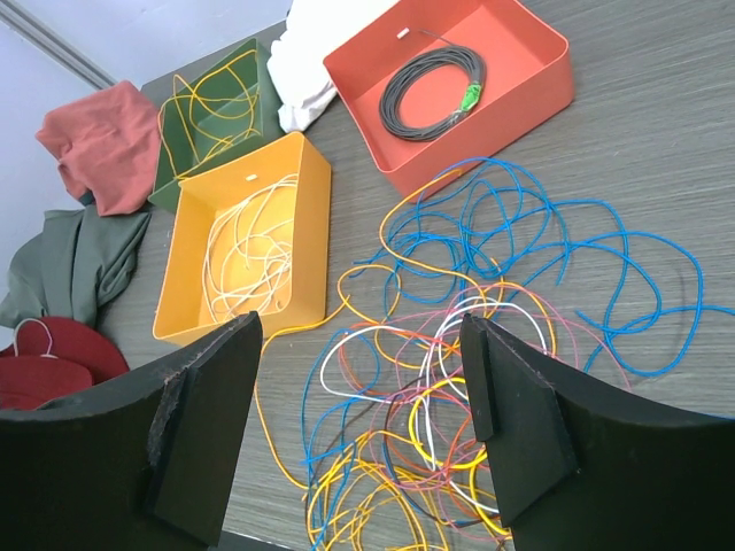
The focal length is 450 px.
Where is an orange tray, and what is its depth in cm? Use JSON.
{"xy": [530, 86], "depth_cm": 36.2}
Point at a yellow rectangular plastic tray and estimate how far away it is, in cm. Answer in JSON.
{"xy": [221, 188], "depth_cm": 54.3}
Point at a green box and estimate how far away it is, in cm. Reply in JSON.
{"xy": [225, 96], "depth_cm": 67.2}
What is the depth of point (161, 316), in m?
0.476
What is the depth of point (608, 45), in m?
0.403
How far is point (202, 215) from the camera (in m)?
0.563
